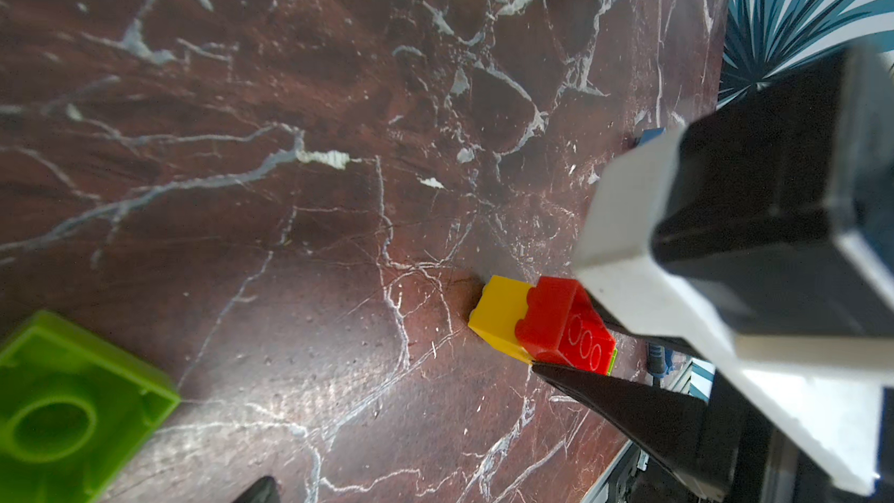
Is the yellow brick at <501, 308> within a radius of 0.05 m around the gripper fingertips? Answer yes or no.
no
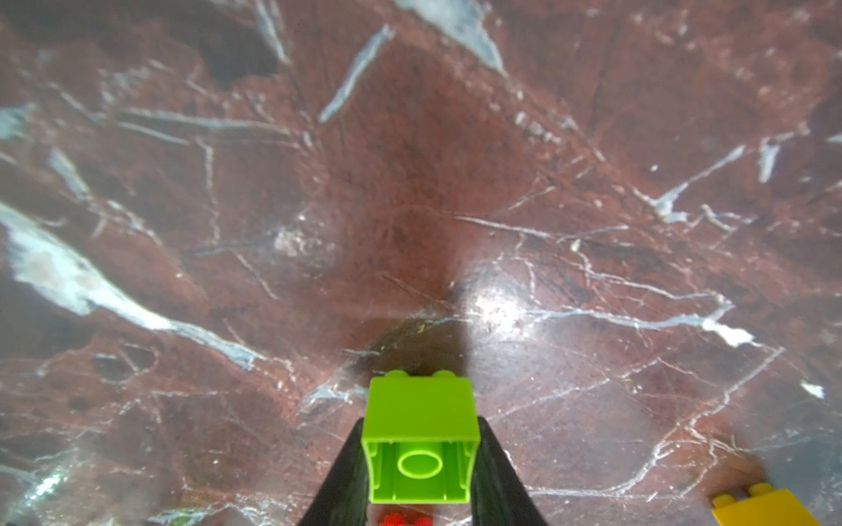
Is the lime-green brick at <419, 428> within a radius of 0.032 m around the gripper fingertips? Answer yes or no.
yes
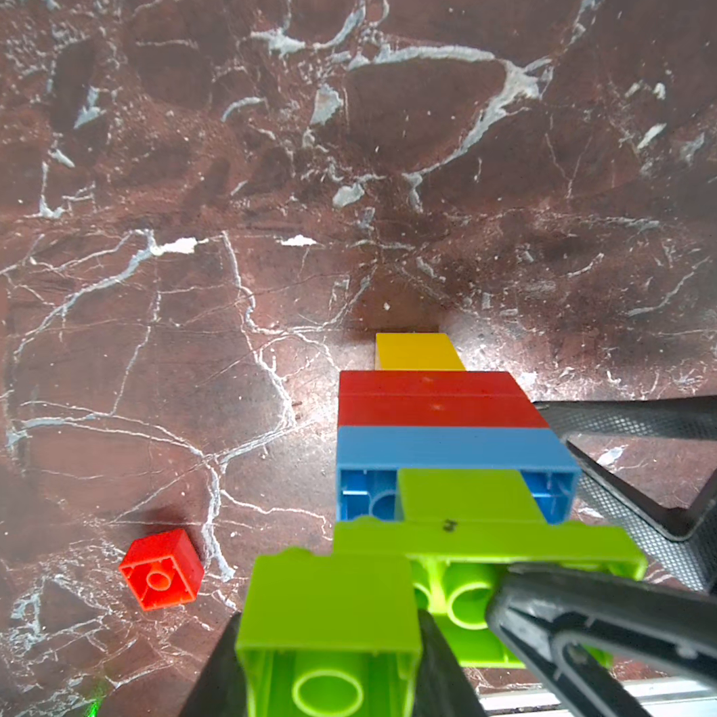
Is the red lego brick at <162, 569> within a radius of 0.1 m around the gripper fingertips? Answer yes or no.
no
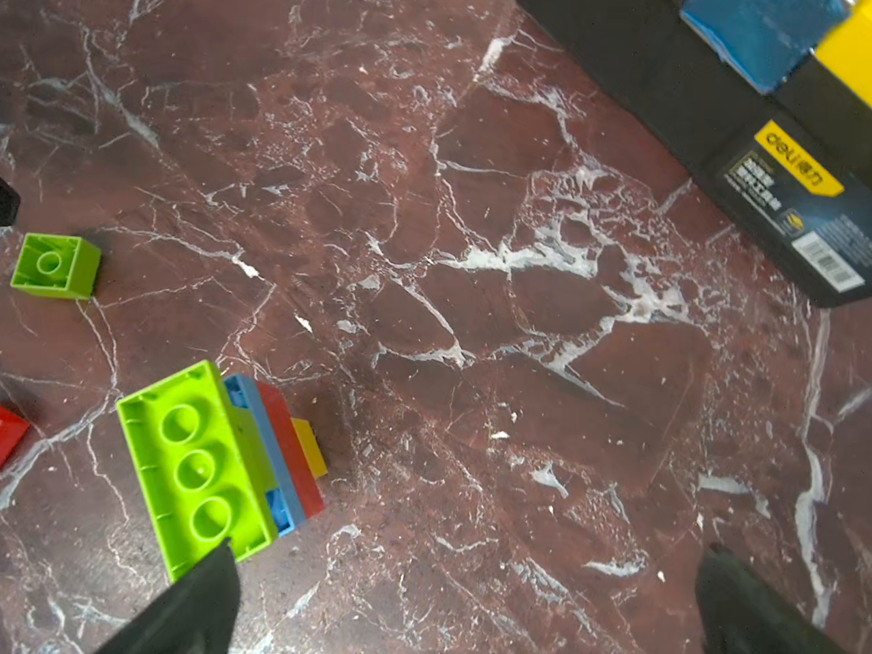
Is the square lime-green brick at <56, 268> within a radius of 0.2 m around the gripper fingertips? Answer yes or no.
no
